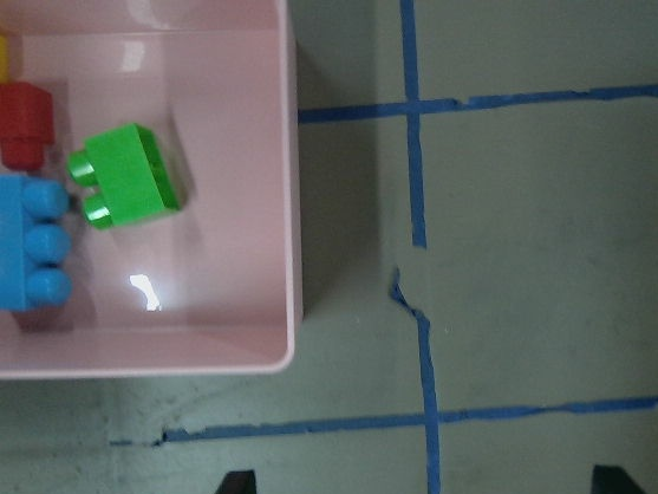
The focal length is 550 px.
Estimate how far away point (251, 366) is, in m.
0.317
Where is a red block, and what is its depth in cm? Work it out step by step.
Pixel: (27, 130)
Edges: (27, 83), (27, 170)
Size in pixels = 170 - 83 = 87 px
Physical size ≈ 6.0 cm
Depth = focal length * physical size / size in pixels = 550 * 6.0 / 87 = 37.9 cm
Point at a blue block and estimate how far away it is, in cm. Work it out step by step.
Pixel: (36, 245)
Edges: (36, 179), (36, 306)
Size in pixels = 306 - 179 = 127 px
Physical size ≈ 9.0 cm
Depth = focal length * physical size / size in pixels = 550 * 9.0 / 127 = 39.0 cm
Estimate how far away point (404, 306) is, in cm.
41.8
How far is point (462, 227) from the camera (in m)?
0.413
